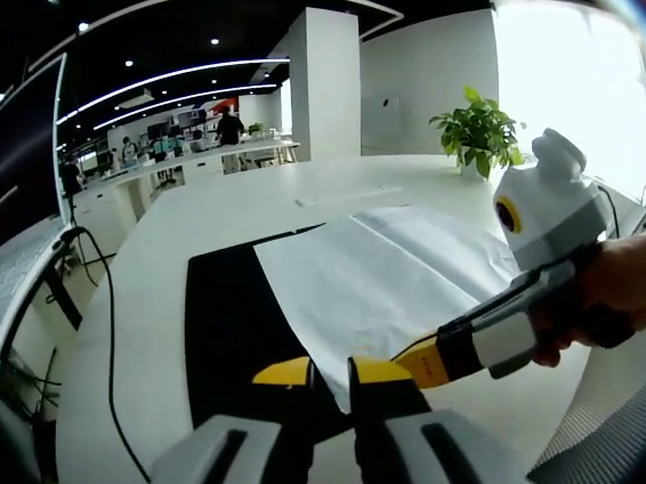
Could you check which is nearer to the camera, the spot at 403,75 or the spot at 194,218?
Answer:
spot at 194,218
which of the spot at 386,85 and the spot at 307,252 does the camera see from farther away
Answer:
spot at 386,85
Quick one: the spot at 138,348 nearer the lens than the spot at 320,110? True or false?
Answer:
True.
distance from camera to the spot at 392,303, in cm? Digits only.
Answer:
23.9
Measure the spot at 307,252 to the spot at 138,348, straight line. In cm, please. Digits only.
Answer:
26.1
